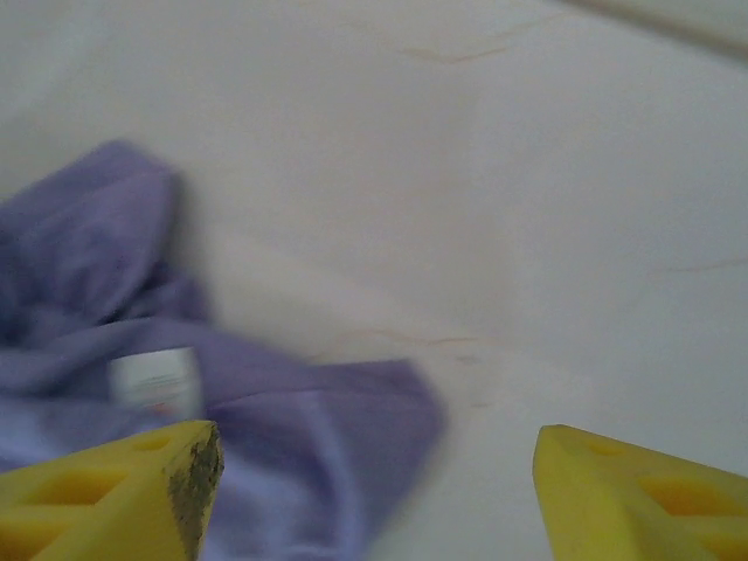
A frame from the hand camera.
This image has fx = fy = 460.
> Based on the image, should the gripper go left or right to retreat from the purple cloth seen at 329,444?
right
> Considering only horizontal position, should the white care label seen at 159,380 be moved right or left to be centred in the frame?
right
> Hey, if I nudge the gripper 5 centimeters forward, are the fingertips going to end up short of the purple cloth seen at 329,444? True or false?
true
